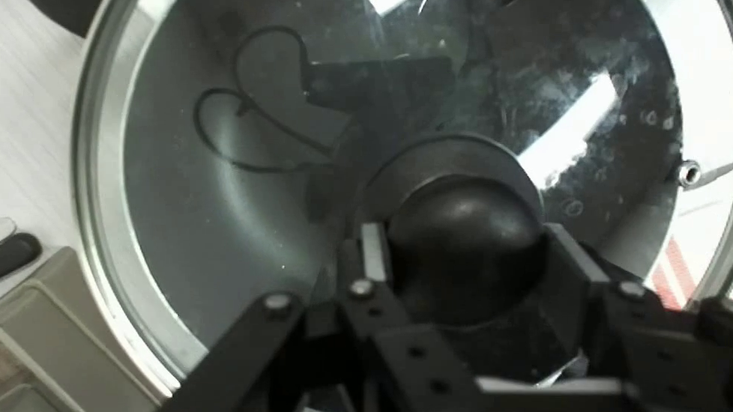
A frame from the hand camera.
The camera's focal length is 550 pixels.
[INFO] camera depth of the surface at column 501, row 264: 6 inches
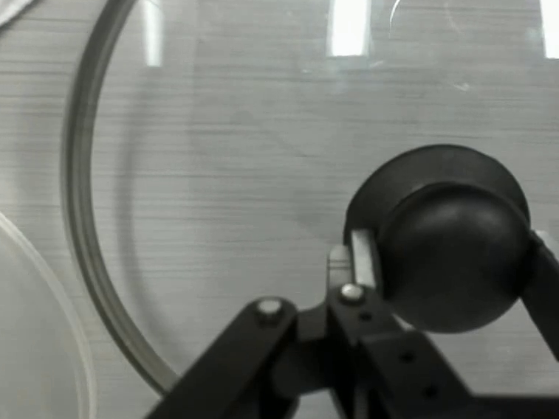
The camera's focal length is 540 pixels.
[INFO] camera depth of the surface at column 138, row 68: 9 inches
